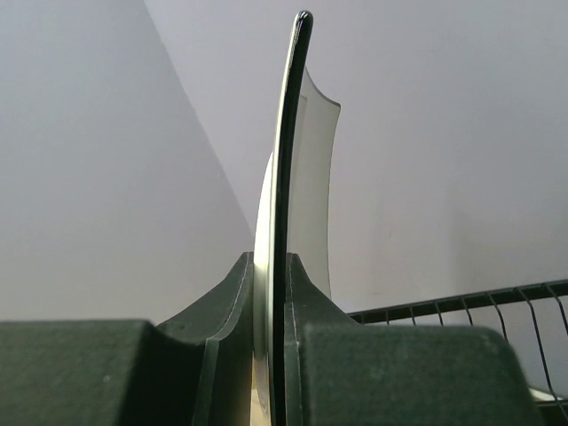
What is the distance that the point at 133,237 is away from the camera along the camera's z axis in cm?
56.3

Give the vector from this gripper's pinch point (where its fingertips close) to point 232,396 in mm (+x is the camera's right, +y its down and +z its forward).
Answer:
(-6, 21, -72)

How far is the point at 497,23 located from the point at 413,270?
33.8 cm

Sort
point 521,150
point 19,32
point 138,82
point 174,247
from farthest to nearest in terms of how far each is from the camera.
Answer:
1. point 174,247
2. point 138,82
3. point 19,32
4. point 521,150

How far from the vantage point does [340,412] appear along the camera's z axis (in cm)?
2.9

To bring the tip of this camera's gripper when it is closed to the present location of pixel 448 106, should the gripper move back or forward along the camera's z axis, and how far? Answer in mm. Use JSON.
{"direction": "forward", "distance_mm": 230}

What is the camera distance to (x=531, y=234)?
0.401 metres

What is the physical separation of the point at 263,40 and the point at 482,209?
358 mm

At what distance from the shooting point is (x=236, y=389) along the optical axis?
83mm

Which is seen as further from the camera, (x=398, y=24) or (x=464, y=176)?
(x=464, y=176)

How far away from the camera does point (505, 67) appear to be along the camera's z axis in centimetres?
33.3

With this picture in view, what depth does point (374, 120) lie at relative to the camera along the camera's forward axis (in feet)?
1.439

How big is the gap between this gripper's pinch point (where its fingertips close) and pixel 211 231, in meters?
0.538

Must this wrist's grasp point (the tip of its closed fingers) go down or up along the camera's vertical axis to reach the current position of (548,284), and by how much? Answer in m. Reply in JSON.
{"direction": "down", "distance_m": 0.039}

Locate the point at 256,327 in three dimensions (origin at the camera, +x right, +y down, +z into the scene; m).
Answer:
(-0.009, 0.034, 0.108)

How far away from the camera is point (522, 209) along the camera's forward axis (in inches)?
15.42

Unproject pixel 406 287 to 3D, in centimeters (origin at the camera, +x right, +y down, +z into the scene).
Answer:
(19.5, 11.3, 55.9)

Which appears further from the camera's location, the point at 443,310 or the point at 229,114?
the point at 229,114

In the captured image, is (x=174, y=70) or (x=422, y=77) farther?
(x=174, y=70)

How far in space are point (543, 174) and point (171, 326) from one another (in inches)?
16.50

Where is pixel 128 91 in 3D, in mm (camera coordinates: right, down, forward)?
(-250, -198, 546)

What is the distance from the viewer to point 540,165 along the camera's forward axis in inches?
14.14

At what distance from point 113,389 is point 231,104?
1.894ft

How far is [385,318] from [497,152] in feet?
0.719

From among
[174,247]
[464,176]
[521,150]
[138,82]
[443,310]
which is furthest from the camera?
[174,247]

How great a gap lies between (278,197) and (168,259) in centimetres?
55.8

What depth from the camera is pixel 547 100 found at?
0.328 metres
